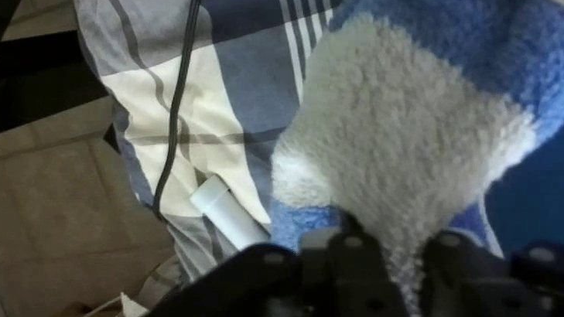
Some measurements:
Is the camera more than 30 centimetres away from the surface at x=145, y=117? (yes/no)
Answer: yes
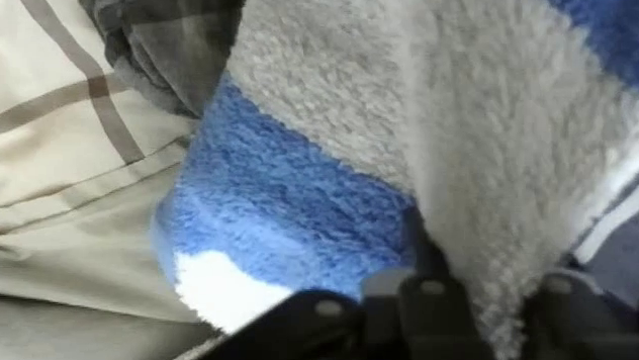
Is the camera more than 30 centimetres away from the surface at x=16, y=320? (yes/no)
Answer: yes
